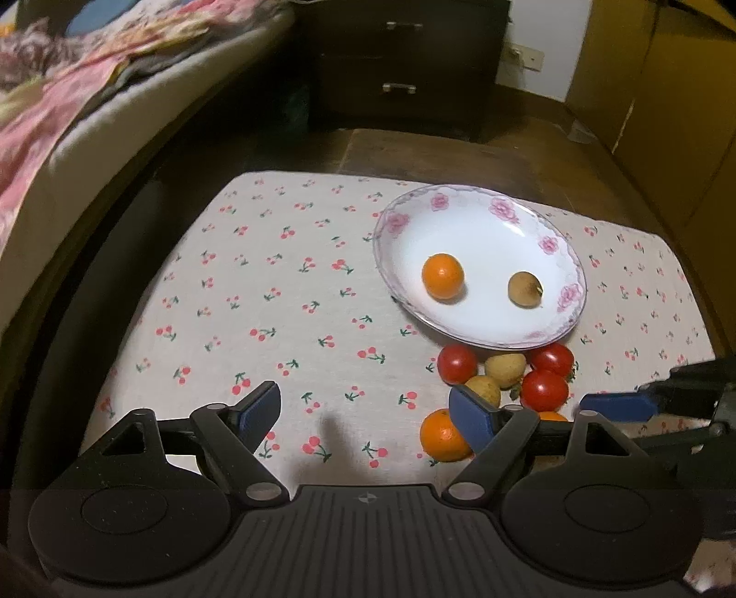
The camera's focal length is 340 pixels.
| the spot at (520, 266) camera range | 11.6 inches |
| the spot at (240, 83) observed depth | 18.1 inches |
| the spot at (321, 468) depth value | 7.7 inches |
